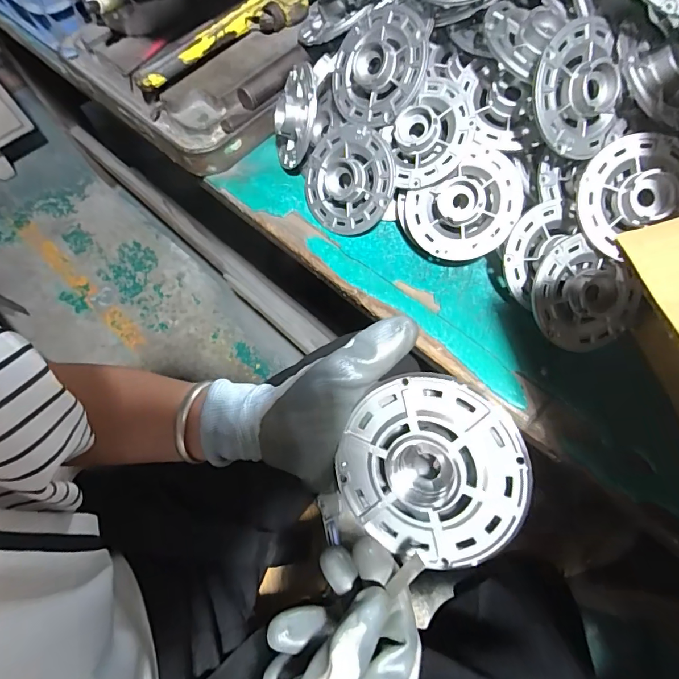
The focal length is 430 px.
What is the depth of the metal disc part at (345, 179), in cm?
46.7
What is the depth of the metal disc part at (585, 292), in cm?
40.1
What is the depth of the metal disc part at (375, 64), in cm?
44.2
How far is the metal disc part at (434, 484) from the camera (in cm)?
26.0
